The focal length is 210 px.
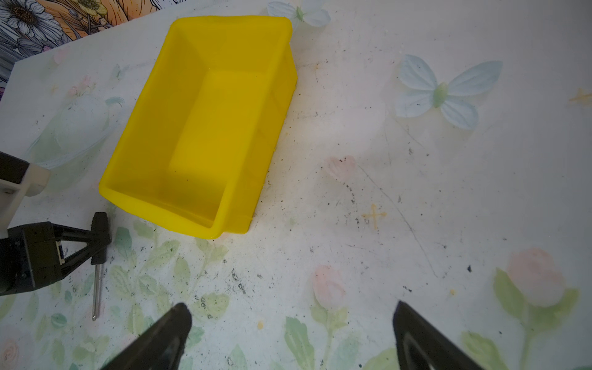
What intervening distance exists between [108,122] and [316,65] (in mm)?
395

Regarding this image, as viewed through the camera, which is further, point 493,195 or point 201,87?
point 201,87

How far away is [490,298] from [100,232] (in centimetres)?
48.2

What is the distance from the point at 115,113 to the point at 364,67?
445mm

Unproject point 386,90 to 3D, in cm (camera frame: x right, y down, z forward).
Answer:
(12.2, -12.4, 26.2)

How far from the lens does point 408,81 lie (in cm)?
25.7

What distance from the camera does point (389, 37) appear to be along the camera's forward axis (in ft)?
0.912

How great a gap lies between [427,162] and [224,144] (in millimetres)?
263

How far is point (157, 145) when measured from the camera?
0.962 ft

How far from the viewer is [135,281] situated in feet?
0.962

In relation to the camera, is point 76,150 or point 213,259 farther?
point 76,150

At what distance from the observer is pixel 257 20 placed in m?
0.241

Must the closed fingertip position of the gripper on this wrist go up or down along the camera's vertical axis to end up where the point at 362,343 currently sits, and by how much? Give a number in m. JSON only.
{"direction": "down", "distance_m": 0.089}

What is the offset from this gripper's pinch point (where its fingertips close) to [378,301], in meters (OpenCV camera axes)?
(0.091, 0.052, 0.118)

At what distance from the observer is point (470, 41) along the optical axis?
249 mm

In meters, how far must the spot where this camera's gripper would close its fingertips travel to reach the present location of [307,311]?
0.151

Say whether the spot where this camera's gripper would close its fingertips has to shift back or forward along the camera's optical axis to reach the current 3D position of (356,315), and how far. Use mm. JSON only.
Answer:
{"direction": "forward", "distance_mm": 120}

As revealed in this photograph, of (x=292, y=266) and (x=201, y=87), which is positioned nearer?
(x=292, y=266)

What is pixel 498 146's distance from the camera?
216 mm

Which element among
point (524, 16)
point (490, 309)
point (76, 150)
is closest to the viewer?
point (490, 309)

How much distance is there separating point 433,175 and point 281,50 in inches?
8.22

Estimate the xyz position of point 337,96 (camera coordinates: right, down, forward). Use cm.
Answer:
(6.3, -12.3, 27.8)

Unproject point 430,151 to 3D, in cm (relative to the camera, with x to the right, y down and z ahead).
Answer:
(15.7, -4.5, 23.2)

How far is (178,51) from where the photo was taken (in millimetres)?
287

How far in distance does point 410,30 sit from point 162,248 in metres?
0.438

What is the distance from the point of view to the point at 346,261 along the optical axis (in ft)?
0.749

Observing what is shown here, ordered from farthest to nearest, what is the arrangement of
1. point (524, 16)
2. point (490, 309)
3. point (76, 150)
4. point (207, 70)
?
point (76, 150) → point (207, 70) → point (524, 16) → point (490, 309)
